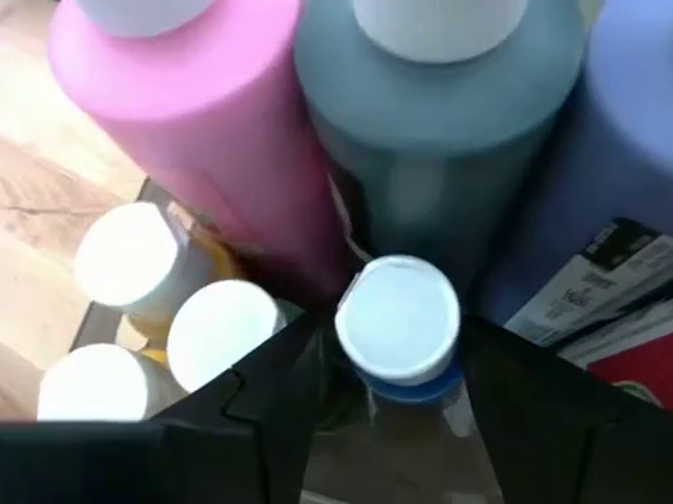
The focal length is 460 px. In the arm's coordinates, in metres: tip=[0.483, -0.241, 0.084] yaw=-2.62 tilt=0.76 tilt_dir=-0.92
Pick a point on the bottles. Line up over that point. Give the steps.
Bottles: pixel (435, 128)
Spot straight below the gripper: (396, 331)
Error right in the image ≈ 0.009 m
Error up in the image ≈ 0.021 m
Image right, in the arm's axes = (cos(yaw), sin(yaw)) = (cos(-2.62), sin(-2.62)) = (-0.867, -0.498)
Image up, in the arm's axes = (-sin(yaw), cos(yaw)) = (0.498, -0.867)
Move = error right × image right + error up × image up = 0.009 × (-0.867, -0.498) + 0.021 × (0.498, -0.867) = (0.003, -0.023) m
New position = tip + move = (0.483, -0.241) + (0.003, -0.023) = (0.486, -0.264) m
Distance to move = √(0.003² + (-0.023)²) = 0.023 m
Lined up before moving (within 0.02 m)? 0.023 ≥ 0.02, so no
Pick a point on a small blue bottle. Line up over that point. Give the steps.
Small blue bottle: pixel (396, 325)
Spot straight below the gripper: (396, 331)
Error right in the image ≈ 0.000 m
Error up in the image ≈ -0.004 m
Image right, in the arm's axes = (cos(yaw), sin(yaw)) = (cos(-2.62), sin(-2.62)) = (-0.867, -0.498)
Image up, in the arm's axes = (-sin(yaw), cos(yaw)) = (0.498, -0.867)
Move = error right × image right + error up × image up = 0.000 × (-0.867, -0.498) + (-0.004) × (0.498, -0.867) = (-0.002, 0.003) m
New position = tip + move = (0.483, -0.241) + (-0.002, 0.003) = (0.481, -0.238) m
Distance to move = √((-0.002)² + 0.003²) = 0.004 m
Lined up before moving (within 0.02 m)? 0.004 < 0.02, so yes
